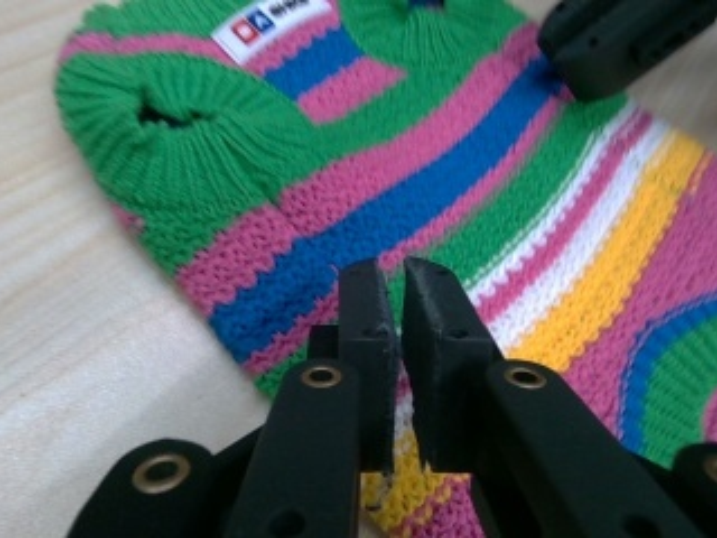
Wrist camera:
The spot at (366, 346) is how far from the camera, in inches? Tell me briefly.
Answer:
The distance between the lens and the spot at (366, 346) is 2.9 inches.
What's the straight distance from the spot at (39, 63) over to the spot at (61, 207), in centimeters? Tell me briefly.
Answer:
Between the spot at (39, 63) and the spot at (61, 207), the distance is 5.2 centimeters.
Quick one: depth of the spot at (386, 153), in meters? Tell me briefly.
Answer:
From the lens, the spot at (386, 153) is about 0.141 meters away.
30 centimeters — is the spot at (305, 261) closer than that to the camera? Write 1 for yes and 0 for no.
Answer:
1
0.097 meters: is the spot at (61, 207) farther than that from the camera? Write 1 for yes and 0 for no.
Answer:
1
